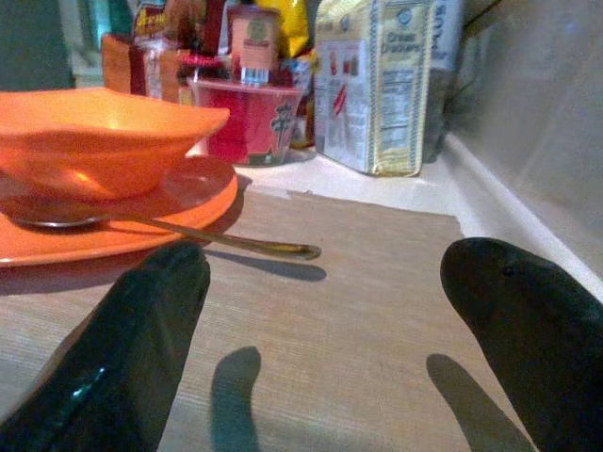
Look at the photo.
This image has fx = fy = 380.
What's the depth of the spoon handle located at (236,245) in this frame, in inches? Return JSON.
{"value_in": 8}

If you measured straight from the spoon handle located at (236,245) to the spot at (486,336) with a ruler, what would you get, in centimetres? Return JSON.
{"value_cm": 14}

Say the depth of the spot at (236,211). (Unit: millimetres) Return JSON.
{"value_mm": 281}

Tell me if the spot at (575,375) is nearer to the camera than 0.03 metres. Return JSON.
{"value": false}

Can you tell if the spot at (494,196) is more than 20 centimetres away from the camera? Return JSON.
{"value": true}

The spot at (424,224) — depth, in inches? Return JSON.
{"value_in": 12}

